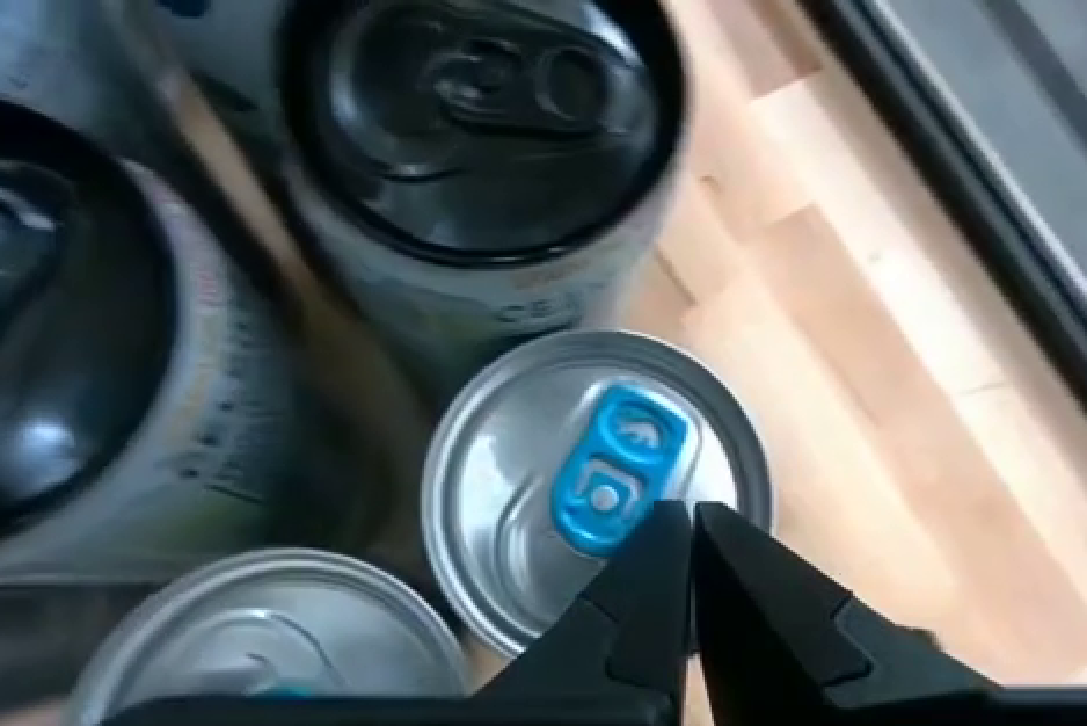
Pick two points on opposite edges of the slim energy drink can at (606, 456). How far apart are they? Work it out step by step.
Actual size ~ 4.9 cm
Edge pixels: (429, 545), (729, 395)
Size in the image = sqrt((729 - 429)**2 + (545 - 395)**2) = 335 px
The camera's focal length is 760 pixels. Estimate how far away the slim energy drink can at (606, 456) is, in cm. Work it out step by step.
Depth = focal length * actual size / size in the image = 760 * 4.9 / 335 = 11.1 cm
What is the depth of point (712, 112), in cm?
32.9
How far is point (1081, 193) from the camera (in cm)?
143.5
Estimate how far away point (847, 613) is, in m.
0.072
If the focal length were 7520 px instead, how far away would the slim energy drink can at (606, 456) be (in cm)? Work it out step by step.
Depth = focal length * actual size / size in the image = 7520 * 4.9 / 335 = 110.0 cm
